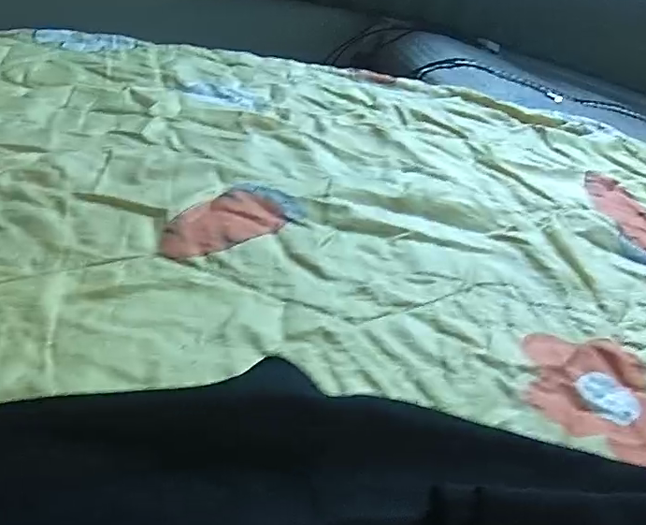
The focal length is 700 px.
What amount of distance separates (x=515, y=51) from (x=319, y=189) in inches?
46.62

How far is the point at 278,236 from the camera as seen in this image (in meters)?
0.360

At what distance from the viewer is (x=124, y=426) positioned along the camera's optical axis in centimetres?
19.3

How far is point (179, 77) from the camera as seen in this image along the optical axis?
585 millimetres

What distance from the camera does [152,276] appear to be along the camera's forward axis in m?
0.301

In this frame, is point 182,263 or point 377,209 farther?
point 377,209

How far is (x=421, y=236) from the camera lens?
1.310ft

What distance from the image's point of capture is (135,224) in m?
0.338

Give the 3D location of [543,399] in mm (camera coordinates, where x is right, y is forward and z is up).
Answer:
(98, 292, -56)

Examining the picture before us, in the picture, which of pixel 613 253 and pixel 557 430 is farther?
pixel 613 253

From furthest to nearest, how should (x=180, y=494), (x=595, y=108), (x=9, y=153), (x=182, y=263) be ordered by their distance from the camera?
(x=595, y=108) → (x=9, y=153) → (x=182, y=263) → (x=180, y=494)

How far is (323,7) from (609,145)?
31.64 inches

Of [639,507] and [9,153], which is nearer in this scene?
[639,507]

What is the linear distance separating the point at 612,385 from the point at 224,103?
0.360 m

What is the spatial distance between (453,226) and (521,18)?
1166 millimetres

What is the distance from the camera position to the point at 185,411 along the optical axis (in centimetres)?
20.1

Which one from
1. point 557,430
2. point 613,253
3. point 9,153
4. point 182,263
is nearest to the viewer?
point 557,430

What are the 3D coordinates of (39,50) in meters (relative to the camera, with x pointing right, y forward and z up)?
(-0.259, 0.606, 0.213)

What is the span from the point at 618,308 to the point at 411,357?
0.167 m

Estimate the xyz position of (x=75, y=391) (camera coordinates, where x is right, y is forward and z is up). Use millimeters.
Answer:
(-85, 225, -43)

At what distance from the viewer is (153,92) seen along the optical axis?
1.739 feet

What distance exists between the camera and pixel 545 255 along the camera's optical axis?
1.363ft

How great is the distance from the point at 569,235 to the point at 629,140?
0.442 metres
